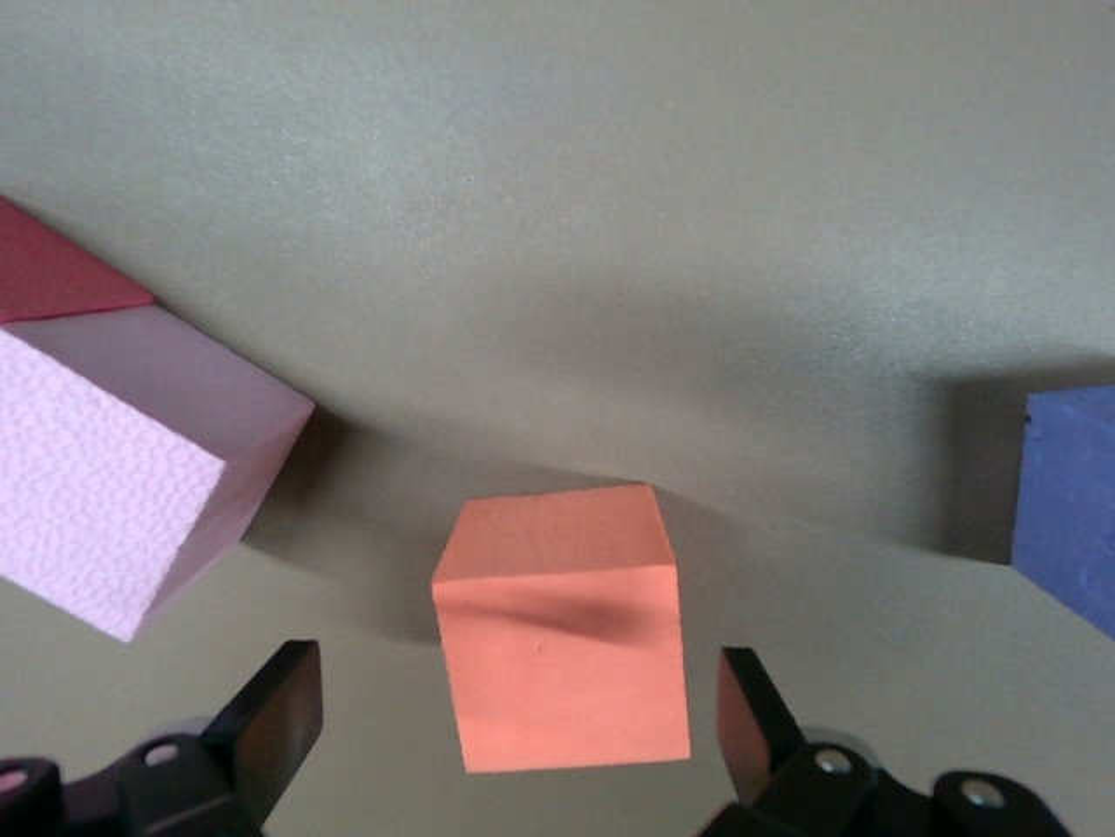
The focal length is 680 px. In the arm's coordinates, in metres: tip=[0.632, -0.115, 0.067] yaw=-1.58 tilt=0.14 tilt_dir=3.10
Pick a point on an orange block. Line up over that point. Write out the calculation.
Orange block: at (558, 654)
Going straight down, the gripper lands at: (524, 652)
Gap right in the picture ≈ 0.009 m
Gap up in the picture ≈ -0.001 m
Picture right, in the arm's axes = (cos(yaw), sin(yaw)) = (cos(-1.58), sin(-1.58)) = (-0.009, -1.000)
Picture up, in the arm's axes = (-sin(yaw), cos(yaw)) = (1.000, -0.009)
Move = gap right × picture right + gap up × picture up = 0.009 × (-0.009, -1.000) + (-0.001) × (1.000, -0.009) = (-0.001, -0.009) m
Goal = tip + move = (0.632, -0.115) + (-0.001, -0.009) = (0.631, -0.124) m
Length of the move = √((-0.001)² + (-0.009)²) = 0.009 m
Lined up before the move (within 0.02 m)? 0.009 < 0.02, so yes
